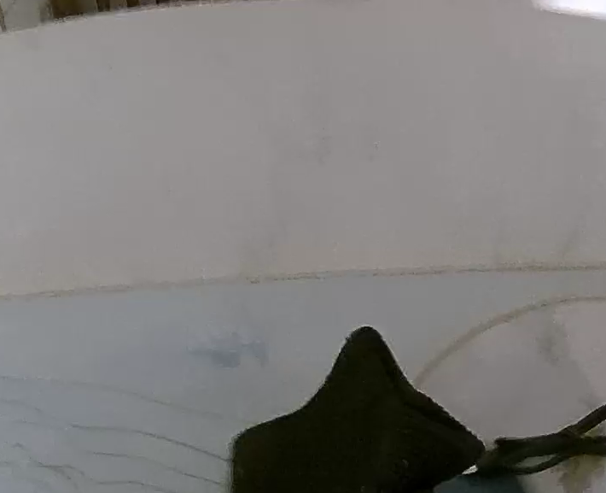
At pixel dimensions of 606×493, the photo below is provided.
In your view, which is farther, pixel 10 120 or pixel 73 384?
pixel 10 120

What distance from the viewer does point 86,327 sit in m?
0.285

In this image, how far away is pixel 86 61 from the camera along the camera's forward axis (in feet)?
1.494

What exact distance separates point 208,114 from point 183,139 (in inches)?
1.07

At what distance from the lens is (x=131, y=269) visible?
1.011 ft

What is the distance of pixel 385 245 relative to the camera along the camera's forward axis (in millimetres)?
311

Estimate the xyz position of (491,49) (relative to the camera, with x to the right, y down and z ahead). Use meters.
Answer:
(0.134, -0.150, 0.445)

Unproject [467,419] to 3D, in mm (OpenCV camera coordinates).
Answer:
(66, 69, 244)

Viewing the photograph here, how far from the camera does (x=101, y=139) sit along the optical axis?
385mm

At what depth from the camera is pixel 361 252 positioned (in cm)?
30.9

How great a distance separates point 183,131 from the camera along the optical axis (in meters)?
0.384

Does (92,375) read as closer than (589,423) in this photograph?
No

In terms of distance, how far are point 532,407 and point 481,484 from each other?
0.043m

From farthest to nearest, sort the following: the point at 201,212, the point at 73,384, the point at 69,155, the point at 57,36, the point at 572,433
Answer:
1. the point at 57,36
2. the point at 69,155
3. the point at 201,212
4. the point at 73,384
5. the point at 572,433

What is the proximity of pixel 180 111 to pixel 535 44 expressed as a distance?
0.876 feet

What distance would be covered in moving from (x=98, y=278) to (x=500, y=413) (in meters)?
0.200

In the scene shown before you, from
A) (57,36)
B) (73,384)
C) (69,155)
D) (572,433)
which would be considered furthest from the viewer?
(57,36)

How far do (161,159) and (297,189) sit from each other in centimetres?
8.6

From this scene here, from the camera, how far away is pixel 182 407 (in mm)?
254

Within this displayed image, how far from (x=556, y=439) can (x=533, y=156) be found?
187mm

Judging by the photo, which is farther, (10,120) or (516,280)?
(10,120)

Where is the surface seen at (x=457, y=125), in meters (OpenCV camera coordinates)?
(0.093, -0.076, 0.379)

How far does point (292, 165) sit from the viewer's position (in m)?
0.356
